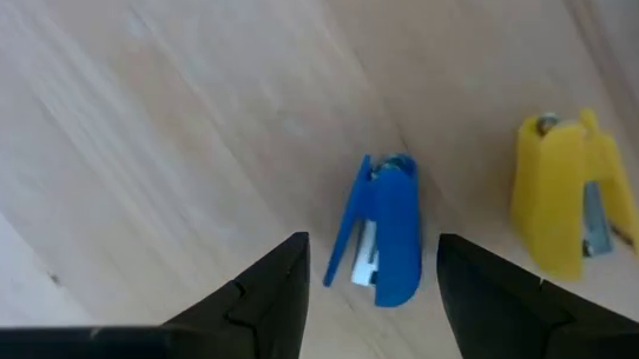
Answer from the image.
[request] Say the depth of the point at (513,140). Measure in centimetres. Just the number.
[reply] 9.7
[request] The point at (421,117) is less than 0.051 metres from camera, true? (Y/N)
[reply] N
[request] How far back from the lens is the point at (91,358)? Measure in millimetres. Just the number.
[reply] 37
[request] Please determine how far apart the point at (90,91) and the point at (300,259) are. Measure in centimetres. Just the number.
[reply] 8.6
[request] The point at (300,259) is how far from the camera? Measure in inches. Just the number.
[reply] 3.5
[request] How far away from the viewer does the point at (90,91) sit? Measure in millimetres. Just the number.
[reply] 119
